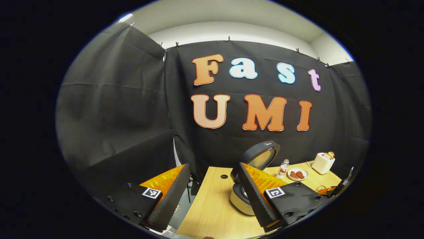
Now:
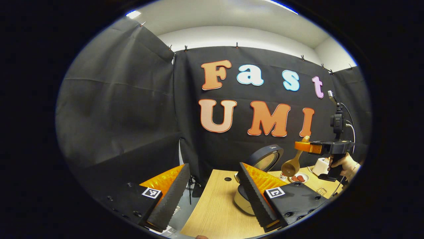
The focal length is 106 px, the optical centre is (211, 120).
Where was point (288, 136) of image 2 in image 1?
[285, 131]
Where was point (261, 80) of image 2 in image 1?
[255, 73]
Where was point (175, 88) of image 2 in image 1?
[167, 85]
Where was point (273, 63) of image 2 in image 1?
[267, 56]
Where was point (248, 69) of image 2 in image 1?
[241, 63]
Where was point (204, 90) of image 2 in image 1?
[196, 86]
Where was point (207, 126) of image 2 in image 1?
[201, 122]
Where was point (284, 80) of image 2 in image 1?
[279, 73]
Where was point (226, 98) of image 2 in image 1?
[219, 92]
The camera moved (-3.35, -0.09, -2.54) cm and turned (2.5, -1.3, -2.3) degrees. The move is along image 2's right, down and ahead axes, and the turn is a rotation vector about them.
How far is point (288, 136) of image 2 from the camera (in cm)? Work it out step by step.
In image 1: (285, 131)
Lens distortion: too large to triangulate
Estimated depth ~ 74.2 cm
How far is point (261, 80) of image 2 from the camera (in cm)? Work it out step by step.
In image 1: (255, 73)
Lens distortion: too large to triangulate
Estimated depth ~ 76.6 cm
